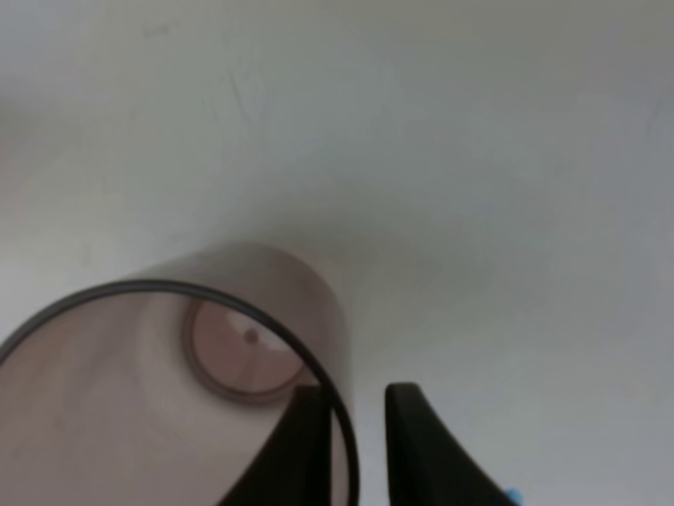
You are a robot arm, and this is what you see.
- point x=314, y=33 camera distance (centimeters): 20.0
- point x=83, y=278–point x=202, y=329 distance (centimeters): 4.2
- point x=646, y=276 range from camera (centimeters): 21.5
- point x=224, y=263 z-depth (centimeters): 20.3
